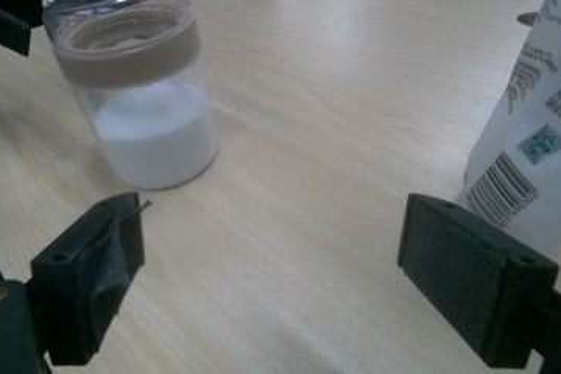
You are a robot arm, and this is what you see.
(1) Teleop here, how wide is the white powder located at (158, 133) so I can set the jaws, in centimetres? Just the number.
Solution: 7.0
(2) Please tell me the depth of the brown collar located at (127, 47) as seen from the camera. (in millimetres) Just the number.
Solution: 161
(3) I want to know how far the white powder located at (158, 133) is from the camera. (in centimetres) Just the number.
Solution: 19.6
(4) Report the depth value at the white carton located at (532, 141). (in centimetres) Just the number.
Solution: 13.9
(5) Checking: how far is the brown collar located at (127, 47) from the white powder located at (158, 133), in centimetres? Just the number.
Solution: 5.0
